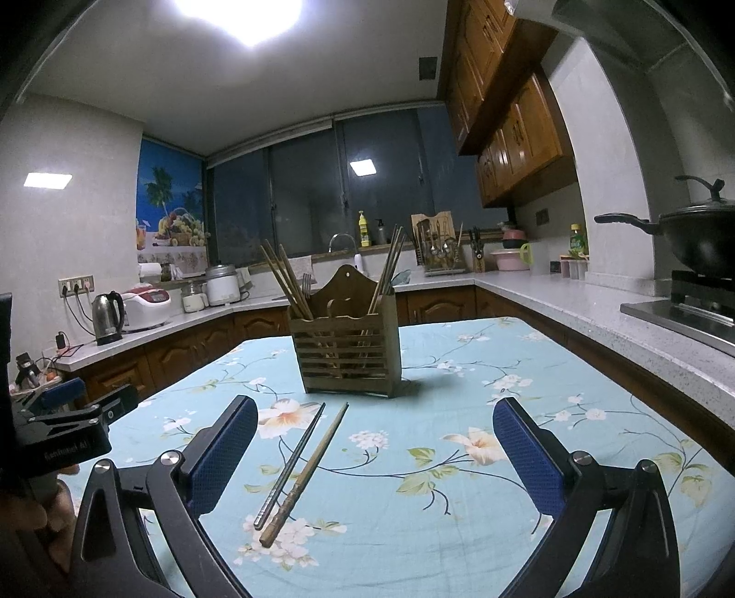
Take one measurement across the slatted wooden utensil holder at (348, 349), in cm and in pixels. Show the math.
Real size ≈ 18.9 cm
Edges: (338, 269), (349, 392)
Apparent size = √((349 − 338)² + (392 − 269)²) = 123 px
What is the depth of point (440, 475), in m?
0.209
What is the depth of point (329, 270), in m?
2.047
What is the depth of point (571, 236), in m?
1.049
